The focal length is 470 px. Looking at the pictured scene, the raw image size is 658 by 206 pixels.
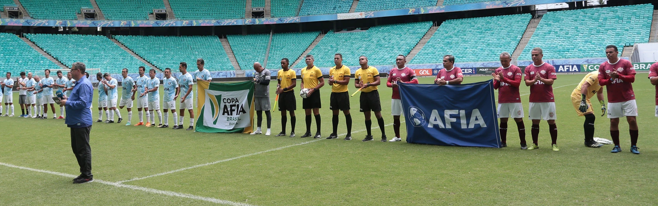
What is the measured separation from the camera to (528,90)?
76.0ft

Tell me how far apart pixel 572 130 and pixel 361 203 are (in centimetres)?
721

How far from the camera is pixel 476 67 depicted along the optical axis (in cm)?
3687

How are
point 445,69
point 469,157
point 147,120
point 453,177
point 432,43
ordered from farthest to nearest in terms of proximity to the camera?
point 432,43 > point 147,120 > point 445,69 > point 469,157 > point 453,177

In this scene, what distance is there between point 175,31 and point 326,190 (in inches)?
2084

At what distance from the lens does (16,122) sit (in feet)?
52.3

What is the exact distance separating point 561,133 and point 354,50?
1524 inches

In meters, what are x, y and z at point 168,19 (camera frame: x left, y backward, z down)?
(17.77, -52.39, -9.20)

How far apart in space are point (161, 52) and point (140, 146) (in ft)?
139

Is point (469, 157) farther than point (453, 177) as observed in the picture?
Yes

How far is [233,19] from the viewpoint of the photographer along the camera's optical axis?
5250cm

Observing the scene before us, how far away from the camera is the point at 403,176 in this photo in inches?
261

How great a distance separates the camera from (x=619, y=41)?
3734cm

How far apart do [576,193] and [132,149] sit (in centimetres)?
807

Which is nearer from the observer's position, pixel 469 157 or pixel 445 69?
pixel 469 157

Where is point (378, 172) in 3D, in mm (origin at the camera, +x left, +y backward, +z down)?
(-726, -6976, 1014)

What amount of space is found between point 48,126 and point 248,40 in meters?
40.2

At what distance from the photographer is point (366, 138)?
33.2 ft

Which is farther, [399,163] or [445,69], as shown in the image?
[445,69]

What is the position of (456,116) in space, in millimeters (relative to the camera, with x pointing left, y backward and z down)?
(-2433, -9059, 262)

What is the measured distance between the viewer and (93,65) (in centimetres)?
4366

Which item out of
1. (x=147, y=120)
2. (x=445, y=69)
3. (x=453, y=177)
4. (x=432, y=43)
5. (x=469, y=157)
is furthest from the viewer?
(x=432, y=43)

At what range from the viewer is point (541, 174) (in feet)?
21.4
